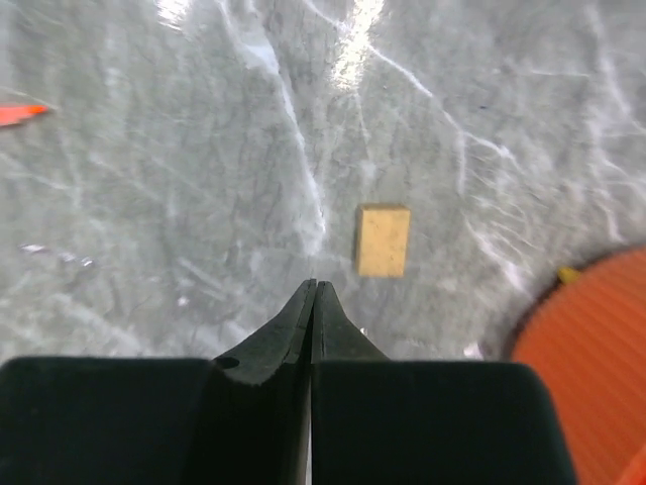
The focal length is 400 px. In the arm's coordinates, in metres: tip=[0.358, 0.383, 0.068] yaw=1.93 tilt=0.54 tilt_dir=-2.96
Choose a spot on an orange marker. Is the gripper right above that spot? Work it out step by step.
Orange marker: pixel (18, 111)
Going straight down, the gripper lands at: (310, 245)
Gap right in the picture ~ -0.116 m
Gap up in the picture ~ 0.064 m
Picture right, in the arm's axes = (cos(yaw), sin(yaw)) = (cos(1.93), sin(1.93)) = (-0.352, 0.936)
Picture up, in the arm's axes = (-sin(yaw), cos(yaw)) = (-0.936, -0.352)
Move = gap right * picture right + gap up * picture up = -0.116 * (-0.352, 0.936) + 0.064 * (-0.936, -0.352) = (-0.019, -0.131) m
New position = tip + move = (0.358, 0.383) + (-0.019, -0.131) = (0.339, 0.252) m
Distance to move = sqrt((-0.019)**2 + (-0.131)**2) = 0.132 m
Lined up (within 0.02 m)? 0.132 >= 0.02, so no
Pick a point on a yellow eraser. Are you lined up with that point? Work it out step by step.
Yellow eraser: pixel (382, 239)
Going straight down, the gripper lands at: (310, 245)
Gap right in the picture ~ 0.032 m
Gap up in the picture ~ 0.006 m
Picture right, in the arm's axes = (cos(yaw), sin(yaw)) = (cos(1.93), sin(1.93)) = (-0.352, 0.936)
Picture up, in the arm's axes = (-sin(yaw), cos(yaw)) = (-0.936, -0.352)
Move = gap right * picture right + gap up * picture up = 0.032 * (-0.352, 0.936) + 0.006 * (-0.936, -0.352) = (-0.017, 0.028) m
New position = tip + move = (0.358, 0.383) + (-0.017, 0.028) = (0.341, 0.411) m
Distance to move = sqrt((-0.017)**2 + 0.028**2) = 0.033 m
Lined up (within 0.02 m)? 0.033 >= 0.02, so no
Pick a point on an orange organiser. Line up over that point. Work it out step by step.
Orange organiser: pixel (581, 341)
Going straight down, the gripper lands at: (310, 245)
Gap right in the picture ~ 0.111 m
Gap up in the picture ~ -0.029 m
Picture right, in the arm's axes = (cos(yaw), sin(yaw)) = (cos(1.93), sin(1.93)) = (-0.352, 0.936)
Picture up, in the arm's axes = (-sin(yaw), cos(yaw)) = (-0.936, -0.352)
Move = gap right * picture right + gap up * picture up = 0.111 * (-0.352, 0.936) + (-0.029) * (-0.936, -0.352) = (-0.012, 0.114) m
New position = tip + move = (0.358, 0.383) + (-0.012, 0.114) = (0.346, 0.497) m
Distance to move = sqrt((-0.012)**2 + 0.114**2) = 0.115 m
Lined up to begin with (within 0.02 m)? 0.115 >= 0.02, so no
